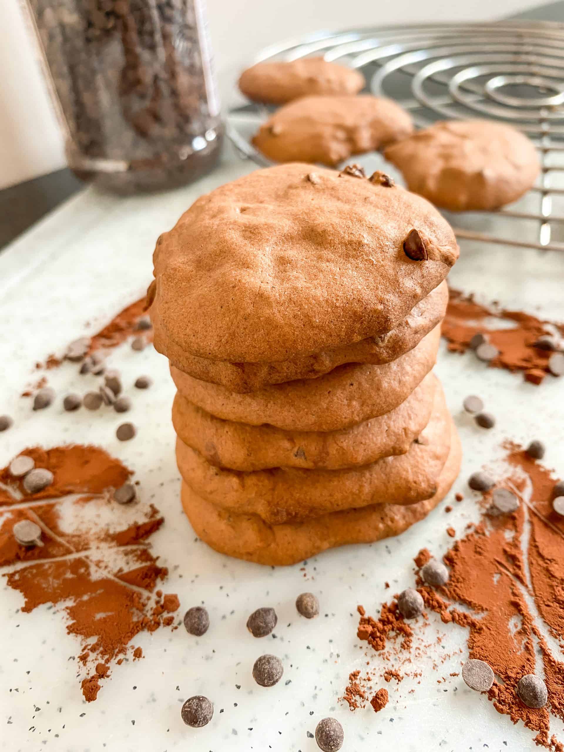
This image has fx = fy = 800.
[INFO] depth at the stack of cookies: 18.0 cm
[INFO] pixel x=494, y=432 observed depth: 25.6 cm
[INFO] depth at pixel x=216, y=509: 22.5 cm
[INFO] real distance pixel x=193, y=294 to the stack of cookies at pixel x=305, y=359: 3.0 cm
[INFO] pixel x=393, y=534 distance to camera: 22.4 cm
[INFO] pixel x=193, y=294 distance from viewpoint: 18.5 cm
